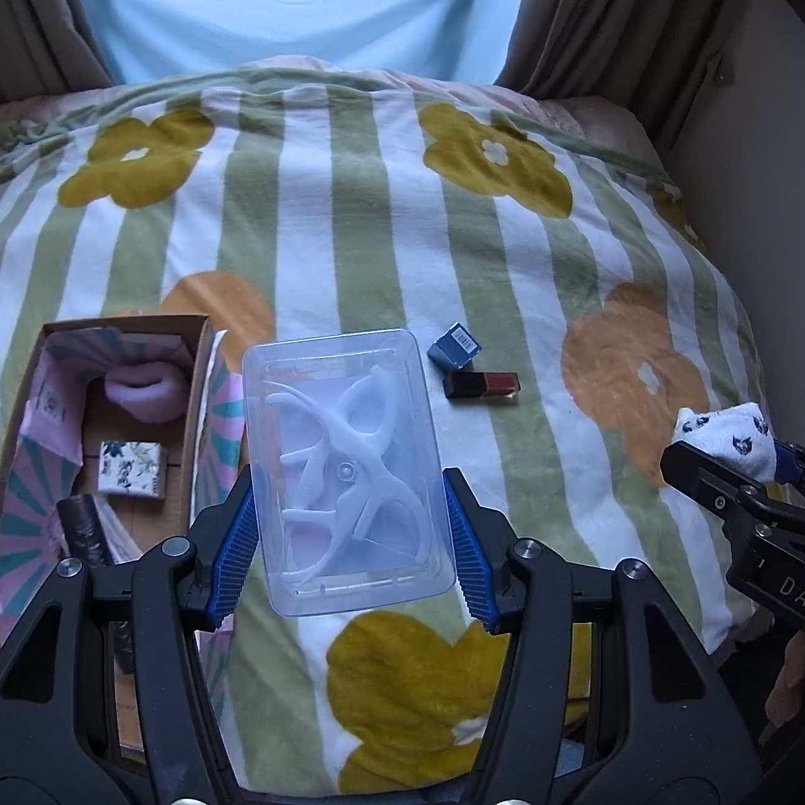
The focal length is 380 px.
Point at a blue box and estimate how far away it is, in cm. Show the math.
Position in the image: (457, 347)
Opposite edges: (439, 365), (470, 334)
Apparent span = sqrt((470 - 439)^2 + (365 - 334)^2) = 44 px
Physical span ≈ 4.5 cm
Depth = focal length * physical span / apparent span = 380 * 4.5 / 44 = 38.9 cm
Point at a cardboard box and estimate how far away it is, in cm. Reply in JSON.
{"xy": [152, 521], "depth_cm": 28.7}
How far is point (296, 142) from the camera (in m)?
0.487
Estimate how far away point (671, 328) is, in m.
0.424
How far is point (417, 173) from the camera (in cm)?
44.5
